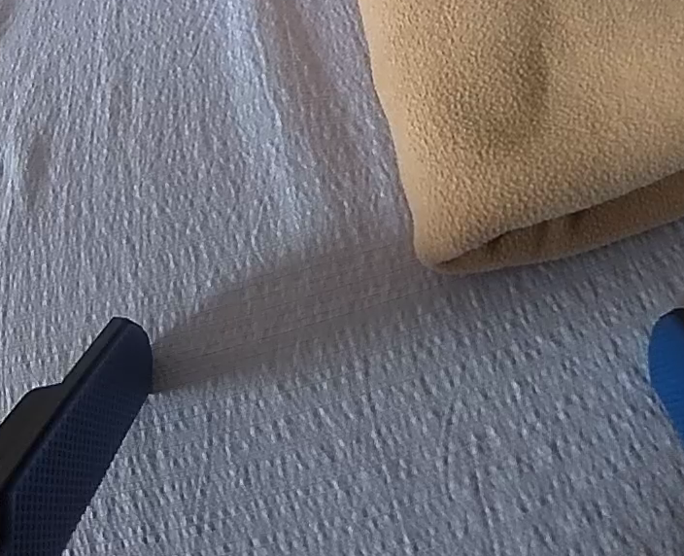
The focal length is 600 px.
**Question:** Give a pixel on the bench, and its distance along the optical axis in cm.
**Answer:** No bench visible.

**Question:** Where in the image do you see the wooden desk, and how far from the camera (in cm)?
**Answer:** Not visible.

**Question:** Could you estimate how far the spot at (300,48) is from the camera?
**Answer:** 15.5 cm.

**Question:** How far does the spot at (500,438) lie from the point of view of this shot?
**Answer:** 10.9 cm.

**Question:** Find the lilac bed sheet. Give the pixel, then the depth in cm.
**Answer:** (16,122), 15.6 cm

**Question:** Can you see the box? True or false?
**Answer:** False.

